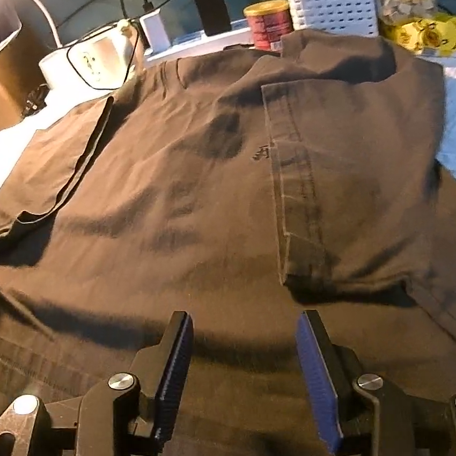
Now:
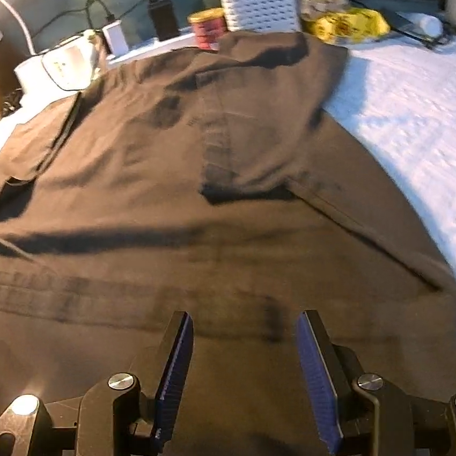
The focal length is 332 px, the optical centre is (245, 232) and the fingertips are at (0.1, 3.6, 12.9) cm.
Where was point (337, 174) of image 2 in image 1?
out of view
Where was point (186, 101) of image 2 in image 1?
[248, 120]
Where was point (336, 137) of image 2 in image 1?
out of view
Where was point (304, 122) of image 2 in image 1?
[418, 180]
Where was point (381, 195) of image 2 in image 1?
out of view
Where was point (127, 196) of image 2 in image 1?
[174, 266]
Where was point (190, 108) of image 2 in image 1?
[254, 132]
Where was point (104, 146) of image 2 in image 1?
[142, 181]
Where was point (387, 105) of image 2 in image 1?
out of view
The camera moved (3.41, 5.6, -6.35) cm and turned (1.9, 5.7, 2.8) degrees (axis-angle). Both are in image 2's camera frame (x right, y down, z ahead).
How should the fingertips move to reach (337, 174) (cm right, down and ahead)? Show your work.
Same point in image 1: out of view, so can't triangulate
Depth by eye ≈ 20.2 cm
Right of the camera ≈ 5.8 cm
Down from the camera ≈ -3.7 cm
From the fingertips = (right, down, depth) - fingertips = (5.8, -3.7, 20.2) - (0.1, 3.6, 12.9) = (5.7, -7.3, 7.3) cm
Between the fingers? no
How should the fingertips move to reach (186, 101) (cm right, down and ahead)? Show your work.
Same point in image 1: (248, 120)
Lens distortion: too large to triangulate
Depth by eye ≈ 32.6 cm
Right of the camera ≈ -6.2 cm
Down from the camera ≈ -13.8 cm
From the fingertips = (right, down, depth) - fingertips = (-6.2, -13.8, 32.6) - (0.1, 3.6, 12.9) = (-6.3, -17.4, 19.7) cm
Between the fingers? no
